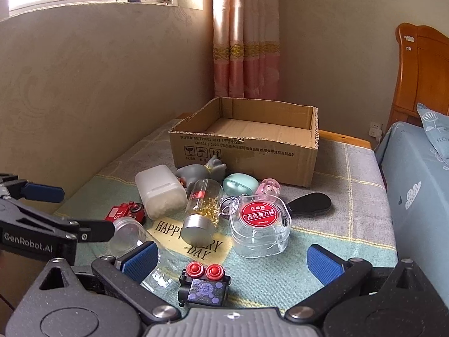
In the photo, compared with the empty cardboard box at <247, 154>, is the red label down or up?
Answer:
Down
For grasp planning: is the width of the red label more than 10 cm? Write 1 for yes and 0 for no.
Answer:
0
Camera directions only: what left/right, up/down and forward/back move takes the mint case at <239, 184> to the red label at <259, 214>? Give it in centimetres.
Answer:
2.2 cm to the right / 3.8 cm down / 7.9 cm back
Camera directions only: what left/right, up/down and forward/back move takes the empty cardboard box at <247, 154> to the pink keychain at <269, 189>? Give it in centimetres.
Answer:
3.0 cm to the right / 5.5 cm down / 3.2 cm back
